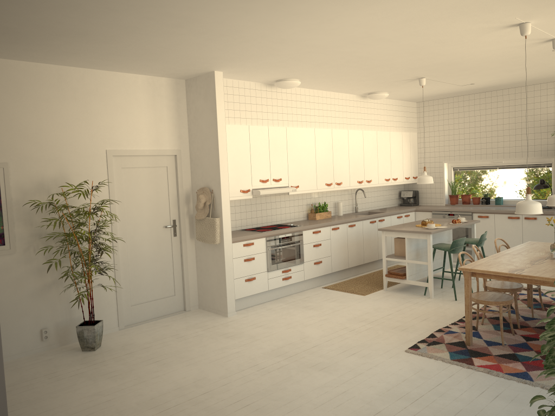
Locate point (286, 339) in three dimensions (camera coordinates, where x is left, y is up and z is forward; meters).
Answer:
(-0.10, -1.37, 4.87)

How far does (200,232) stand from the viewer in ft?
19.3

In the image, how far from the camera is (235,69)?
5499 mm

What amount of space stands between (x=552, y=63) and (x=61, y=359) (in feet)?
21.6

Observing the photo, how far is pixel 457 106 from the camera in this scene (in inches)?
339

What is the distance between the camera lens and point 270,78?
614 cm

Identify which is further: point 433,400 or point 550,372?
point 433,400

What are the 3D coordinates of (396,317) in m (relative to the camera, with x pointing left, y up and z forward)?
(-1.35, -1.28, 5.44)

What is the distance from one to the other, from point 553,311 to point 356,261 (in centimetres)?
544

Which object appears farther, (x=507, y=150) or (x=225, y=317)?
(x=507, y=150)

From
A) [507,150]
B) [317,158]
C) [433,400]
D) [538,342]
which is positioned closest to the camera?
[433,400]

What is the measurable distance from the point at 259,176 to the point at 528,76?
4.15 m

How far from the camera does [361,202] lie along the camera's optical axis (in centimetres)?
856

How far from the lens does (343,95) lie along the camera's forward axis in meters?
7.63

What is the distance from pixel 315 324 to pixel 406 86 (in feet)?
13.1

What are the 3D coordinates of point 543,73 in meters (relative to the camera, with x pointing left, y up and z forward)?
(-3.74, 1.83, 6.75)

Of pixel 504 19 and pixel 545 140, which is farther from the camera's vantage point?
pixel 545 140

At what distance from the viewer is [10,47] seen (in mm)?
4227

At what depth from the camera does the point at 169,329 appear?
5.40 m

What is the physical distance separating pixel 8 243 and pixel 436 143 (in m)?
7.18

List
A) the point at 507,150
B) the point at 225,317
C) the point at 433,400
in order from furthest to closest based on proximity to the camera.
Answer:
the point at 507,150
the point at 225,317
the point at 433,400

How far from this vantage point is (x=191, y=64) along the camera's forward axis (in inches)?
204

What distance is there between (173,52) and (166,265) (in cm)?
256
